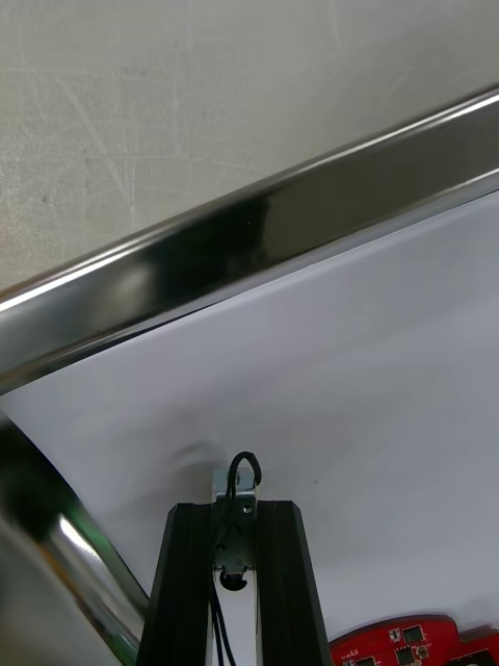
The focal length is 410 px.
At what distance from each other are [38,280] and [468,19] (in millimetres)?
94

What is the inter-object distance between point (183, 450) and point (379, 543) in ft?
0.225

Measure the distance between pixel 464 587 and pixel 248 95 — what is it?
159 mm

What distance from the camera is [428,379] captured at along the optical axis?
0.104 metres

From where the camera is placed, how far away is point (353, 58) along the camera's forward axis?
0.263 ft

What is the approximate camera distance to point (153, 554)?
0.115 m

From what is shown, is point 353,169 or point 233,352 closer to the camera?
point 353,169

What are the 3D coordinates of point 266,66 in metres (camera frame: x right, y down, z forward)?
(0.005, -0.050, 0.079)

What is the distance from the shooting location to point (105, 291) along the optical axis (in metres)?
0.061

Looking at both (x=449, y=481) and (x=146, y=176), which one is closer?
(x=146, y=176)

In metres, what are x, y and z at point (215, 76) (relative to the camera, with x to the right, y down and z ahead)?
(-0.005, -0.048, 0.079)

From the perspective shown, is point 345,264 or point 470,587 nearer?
point 345,264

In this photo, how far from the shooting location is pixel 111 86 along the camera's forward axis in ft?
0.256

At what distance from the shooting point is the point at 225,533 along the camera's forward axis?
0.306ft

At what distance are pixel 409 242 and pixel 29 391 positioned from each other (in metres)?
0.092

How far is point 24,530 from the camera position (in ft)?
0.325

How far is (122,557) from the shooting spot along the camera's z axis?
114mm

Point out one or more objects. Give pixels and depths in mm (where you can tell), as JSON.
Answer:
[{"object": "black cable", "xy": [257, 471]}, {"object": "metal tray", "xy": [259, 223], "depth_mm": 59}]
